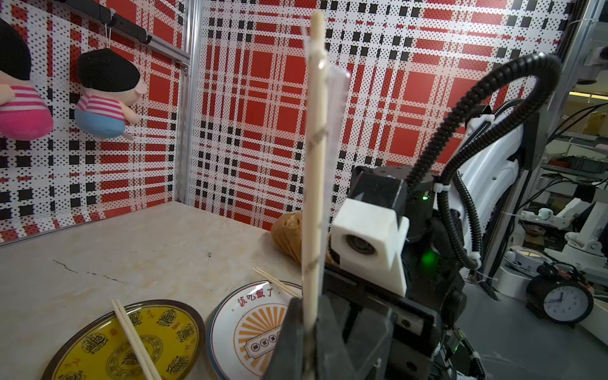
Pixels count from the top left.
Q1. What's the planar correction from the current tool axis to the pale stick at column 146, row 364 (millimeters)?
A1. Left: 180mm, then down: 186mm.

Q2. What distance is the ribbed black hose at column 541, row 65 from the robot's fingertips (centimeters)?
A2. 16.3cm.

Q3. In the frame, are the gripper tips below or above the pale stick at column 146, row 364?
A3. Above.

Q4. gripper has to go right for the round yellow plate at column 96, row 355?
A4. Nope.

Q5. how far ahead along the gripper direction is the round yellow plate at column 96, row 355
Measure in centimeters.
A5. 8.1cm.

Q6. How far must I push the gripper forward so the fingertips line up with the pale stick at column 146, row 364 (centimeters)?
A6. 6.8cm.

